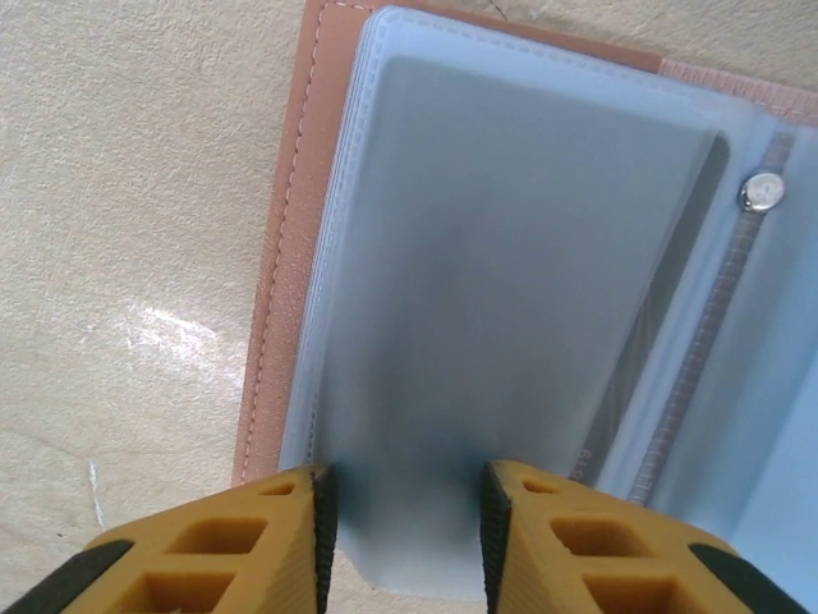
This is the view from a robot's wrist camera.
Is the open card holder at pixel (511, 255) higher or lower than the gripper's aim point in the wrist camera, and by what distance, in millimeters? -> Up 42 mm.
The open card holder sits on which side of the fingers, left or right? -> Right.
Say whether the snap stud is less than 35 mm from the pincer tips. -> No.
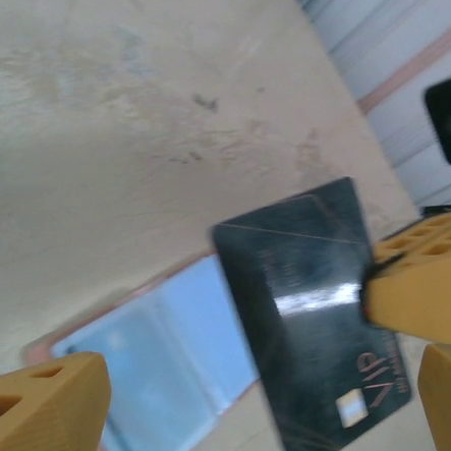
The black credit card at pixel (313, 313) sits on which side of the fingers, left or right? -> Right.
